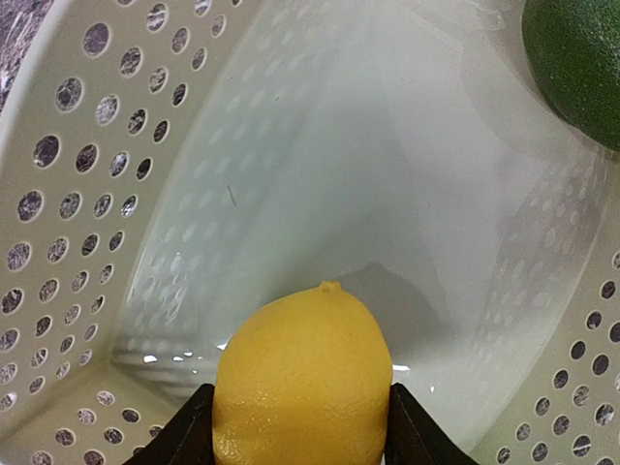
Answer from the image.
which nearer pixel (365,298) vs pixel (17,207): pixel (17,207)
distance from pixel (402,152) to pixel (365,298) (cm): 6
front-most of pixel (280,174), pixel (67,263): pixel (67,263)
pixel (402,152) camera depth (cm): 12
pixel (332,59) observed depth (cm): 12
